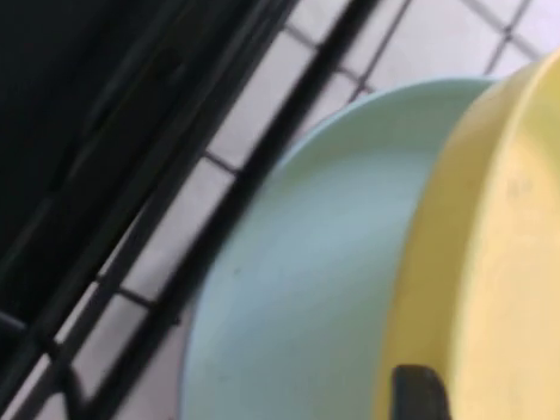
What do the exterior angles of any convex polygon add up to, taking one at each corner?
They always add up to 360 degrees.
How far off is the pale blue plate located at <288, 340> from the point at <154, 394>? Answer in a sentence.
A string stretched from the point at <154, 394> to the pale blue plate located at <288, 340> would measure 0.046 metres.
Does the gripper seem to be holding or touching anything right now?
Possibly the yellow object; it's unclear
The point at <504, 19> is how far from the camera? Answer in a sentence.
In camera coordinates, the point at <504, 19> has a depth of 0.279 metres.
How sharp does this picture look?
It looks soft and blurry, with little fine detail visible.
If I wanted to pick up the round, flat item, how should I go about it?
Grip it gently by the rim
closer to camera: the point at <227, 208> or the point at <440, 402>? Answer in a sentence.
Of the point at <227, 208> and the point at <440, 402>, the camera is closer to the point at <440, 402>.
